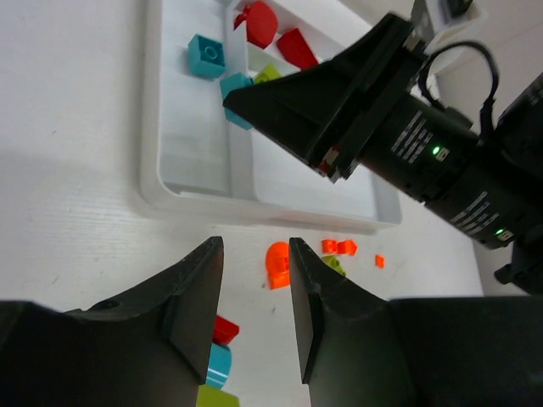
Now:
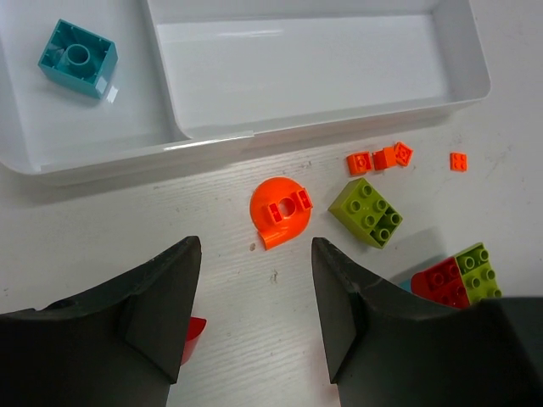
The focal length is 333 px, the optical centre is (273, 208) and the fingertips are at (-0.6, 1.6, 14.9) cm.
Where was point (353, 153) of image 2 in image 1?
[327, 239]
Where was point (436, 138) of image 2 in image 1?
[369, 243]
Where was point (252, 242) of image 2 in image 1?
[263, 281]
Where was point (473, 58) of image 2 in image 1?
[393, 200]
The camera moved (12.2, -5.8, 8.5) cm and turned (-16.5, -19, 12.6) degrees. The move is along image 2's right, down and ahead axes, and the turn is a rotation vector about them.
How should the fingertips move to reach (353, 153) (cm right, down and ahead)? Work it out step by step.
Same point in image 1: (327, 239)
Lens distortion: small
Corrected for the turn = (327, 239) rotated by (16.5, 19, -12.6) degrees = (449, 112)
Parallax in x = 449 - 353 = 96 px
Pixels from centre = 449 - 273 = 176 px
Depth = (focal length * move right - pixels from centre * move ahead) / parallax = (333 * 12.2 - 176 * 8.5) / 96 = (4062.6 - 1496) / 96 = 2566.6 / 96 = 26.7 cm
Right of the camera = (x - centre x) * depth / focal length = (353 - 273) * 26.7 / 333 = 6.4 cm
Down from the camera = (y - centre y) * depth / focal length = (153 - 208) * 26.7 / 333 = -4.4 cm
From the fingertips = (right, down, depth) - fingertips = (6.4, -4.4, 26.7) - (-0.6, 1.6, 14.9) = (7.0, -6.0, 11.8) cm
Would closing now pinch that exact spot? no
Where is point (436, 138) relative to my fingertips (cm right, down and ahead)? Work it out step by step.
Same point in image 1: (369, 243)
Lens distortion: small
Corrected for the turn = (369, 243) rotated by (16.5, 19, -12.6) degrees = (506, 103)
Parallax in x = 506 - 436 = 70 px
Pixels from centre = 506 - 273 = 233 px
Depth = (focal length * move right - pixels from centre * move ahead) / parallax = (333 * 12.2 - 233 * 8.5) / 70 = (4062.6 - 1980.5) / 70 = 2082.1 / 70 = 29.7 cm
Right of the camera: about 14.7 cm
Down from the camera: about -6.3 cm
From the fingertips = (right, down, depth) - fingertips = (14.7, -6.3, 29.7) - (-0.6, 1.6, 14.9) = (15.3, -7.9, 14.8) cm
Would closing now pinch that exact spot? no
